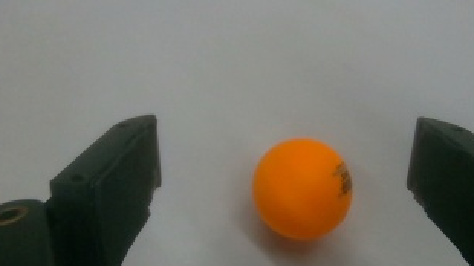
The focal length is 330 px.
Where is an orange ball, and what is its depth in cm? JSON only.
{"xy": [301, 176], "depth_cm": 12.5}
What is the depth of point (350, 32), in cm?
21.2
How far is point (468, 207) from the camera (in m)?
0.074
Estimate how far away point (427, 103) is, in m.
0.184
